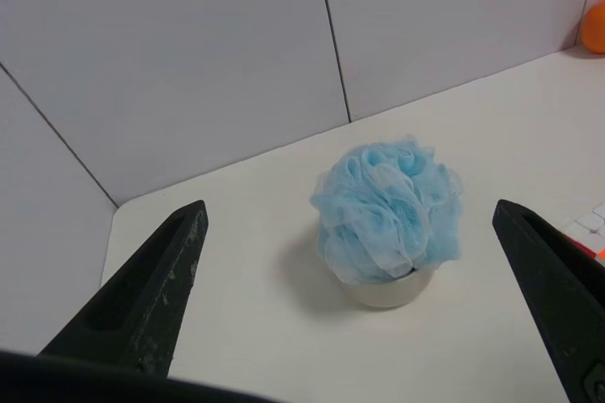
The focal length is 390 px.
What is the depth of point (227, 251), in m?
0.50
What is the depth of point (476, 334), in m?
0.35
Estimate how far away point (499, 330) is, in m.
0.35
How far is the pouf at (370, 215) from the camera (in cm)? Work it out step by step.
Real span ≈ 11.8 cm
Endpoints: (320, 224), (460, 199)
Apparent span = √((460 - 320)² + (224 - 199)²) = 142 px
Distance from the camera = focal length · real span / apparent span = 390 · 11.8 / 142 = 32.4 cm
